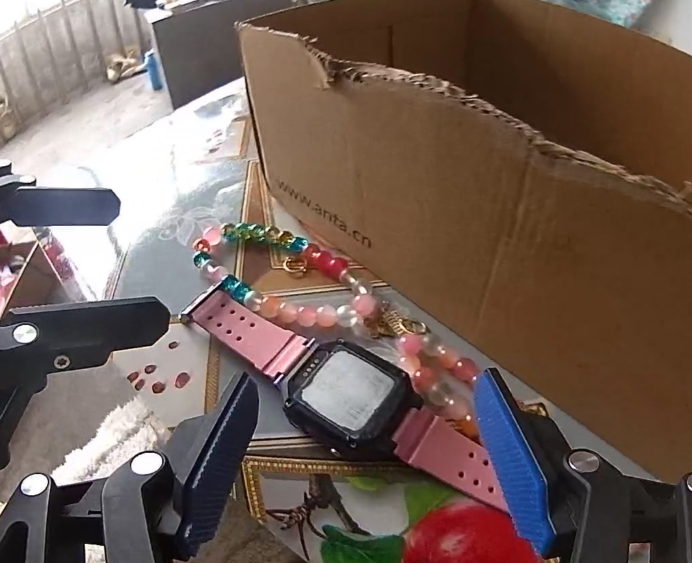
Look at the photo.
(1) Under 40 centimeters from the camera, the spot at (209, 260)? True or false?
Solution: True
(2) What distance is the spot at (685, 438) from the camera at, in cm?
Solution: Around 12.1 centimeters
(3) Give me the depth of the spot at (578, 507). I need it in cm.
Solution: Around 6.1 centimeters
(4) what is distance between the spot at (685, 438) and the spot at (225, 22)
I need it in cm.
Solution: Around 162.8 centimeters
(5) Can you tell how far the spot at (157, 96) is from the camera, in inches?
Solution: Around 65.7 inches
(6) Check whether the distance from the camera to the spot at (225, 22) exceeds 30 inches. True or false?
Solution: True
